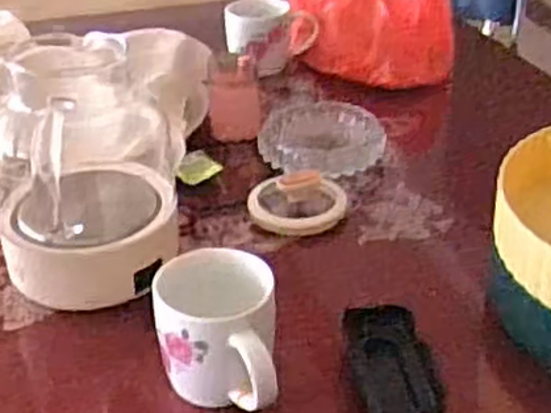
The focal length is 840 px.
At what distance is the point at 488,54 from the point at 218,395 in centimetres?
75.7

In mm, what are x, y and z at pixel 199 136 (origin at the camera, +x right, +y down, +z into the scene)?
(-80, -75, 893)

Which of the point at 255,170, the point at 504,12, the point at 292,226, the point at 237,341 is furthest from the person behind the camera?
the point at 504,12

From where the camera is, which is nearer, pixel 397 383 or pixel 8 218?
pixel 397 383

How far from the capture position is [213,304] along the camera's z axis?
560 mm

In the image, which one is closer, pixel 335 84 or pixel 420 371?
pixel 420 371

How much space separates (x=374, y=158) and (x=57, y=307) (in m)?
0.337

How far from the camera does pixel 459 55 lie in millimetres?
1181

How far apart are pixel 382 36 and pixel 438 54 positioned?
0.232 ft

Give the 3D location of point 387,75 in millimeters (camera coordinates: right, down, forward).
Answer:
(133, -155, 986)

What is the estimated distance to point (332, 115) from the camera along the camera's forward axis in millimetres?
907

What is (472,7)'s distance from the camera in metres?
1.951

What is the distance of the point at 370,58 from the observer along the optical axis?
0.992 metres

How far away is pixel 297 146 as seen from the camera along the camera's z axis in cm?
83.8

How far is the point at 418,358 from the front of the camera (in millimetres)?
582

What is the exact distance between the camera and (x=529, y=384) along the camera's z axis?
63.6 centimetres

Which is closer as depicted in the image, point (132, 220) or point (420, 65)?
point (132, 220)

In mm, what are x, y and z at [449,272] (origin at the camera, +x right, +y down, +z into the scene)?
(146, 55, 706)

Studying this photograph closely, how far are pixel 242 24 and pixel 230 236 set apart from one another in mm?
348

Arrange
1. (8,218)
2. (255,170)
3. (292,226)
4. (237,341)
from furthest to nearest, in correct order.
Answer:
(255,170), (292,226), (8,218), (237,341)

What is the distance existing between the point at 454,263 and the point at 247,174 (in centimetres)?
24.0

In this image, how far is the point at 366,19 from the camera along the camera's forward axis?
1.001 metres

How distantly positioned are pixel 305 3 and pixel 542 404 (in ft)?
2.095
